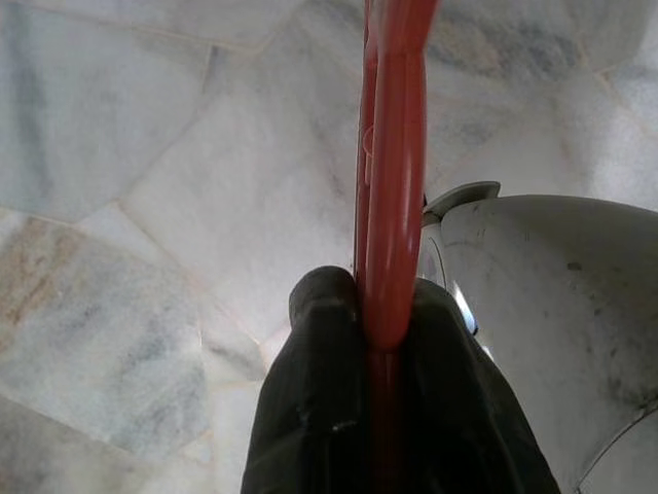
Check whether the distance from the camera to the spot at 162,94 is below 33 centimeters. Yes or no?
no
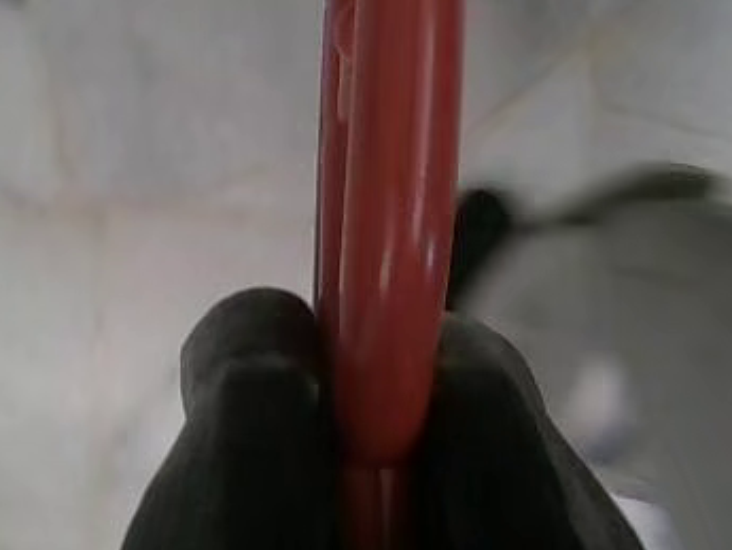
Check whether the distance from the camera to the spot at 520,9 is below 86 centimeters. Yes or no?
yes
